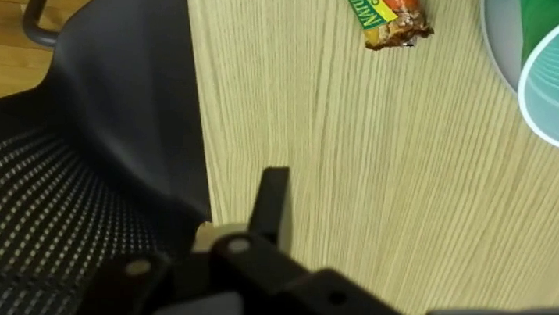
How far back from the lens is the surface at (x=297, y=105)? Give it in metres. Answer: Around 0.454 metres.
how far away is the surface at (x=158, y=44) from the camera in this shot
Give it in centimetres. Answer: It's about 79.3 centimetres away.
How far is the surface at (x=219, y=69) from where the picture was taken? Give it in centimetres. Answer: Estimated at 44.3 centimetres.
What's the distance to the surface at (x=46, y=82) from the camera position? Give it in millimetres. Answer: 873 millimetres from the camera.
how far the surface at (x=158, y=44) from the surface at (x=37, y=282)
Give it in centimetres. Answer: Straight line: 33.6 centimetres.
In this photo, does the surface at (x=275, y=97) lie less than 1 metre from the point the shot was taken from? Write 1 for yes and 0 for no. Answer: 1
